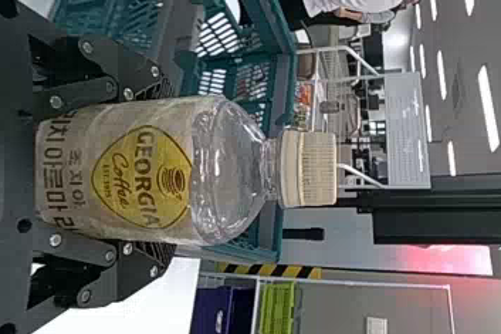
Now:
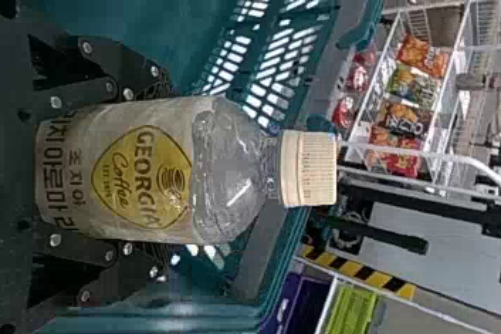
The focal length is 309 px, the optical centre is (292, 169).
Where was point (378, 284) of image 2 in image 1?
[293, 275]
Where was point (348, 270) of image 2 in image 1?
[265, 272]
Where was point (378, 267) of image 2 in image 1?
[289, 262]
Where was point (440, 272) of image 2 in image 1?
[336, 251]
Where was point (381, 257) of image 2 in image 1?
[291, 252]
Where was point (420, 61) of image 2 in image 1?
hidden
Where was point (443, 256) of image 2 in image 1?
[336, 238]
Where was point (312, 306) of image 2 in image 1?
[243, 312]
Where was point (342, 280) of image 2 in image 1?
[263, 281]
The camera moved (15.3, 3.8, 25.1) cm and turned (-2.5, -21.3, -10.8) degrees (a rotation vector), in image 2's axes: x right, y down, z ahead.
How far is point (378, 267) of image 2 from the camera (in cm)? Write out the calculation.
In image 1: (289, 262)
Lens distortion: small
Without the rotation = (289, 262) rotated by (2.5, 21.3, 10.8) degrees = (390, 261)
Shift in x = 390 - 378 = 12 px
Pixels from centre = 390 - 292 = 98 px
Depth = (focal length × move right - pixels from centre × move ahead) / shift = (309 × 15.3 - 98 × 25.1) / 12 = (4727.7 - 2459.8) / 12 = 2267.9 / 12 = 189.0 cm
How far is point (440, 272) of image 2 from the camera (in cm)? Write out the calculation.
In image 1: (336, 251)
Lens distortion: small
Without the rotation = (336, 251) rotated by (2.5, 21.3, 10.8) degrees = (446, 265)
Shift in y = 265 - 272 = -7 px, too small to triangulate
Depth by eye ≈ 168.8 cm
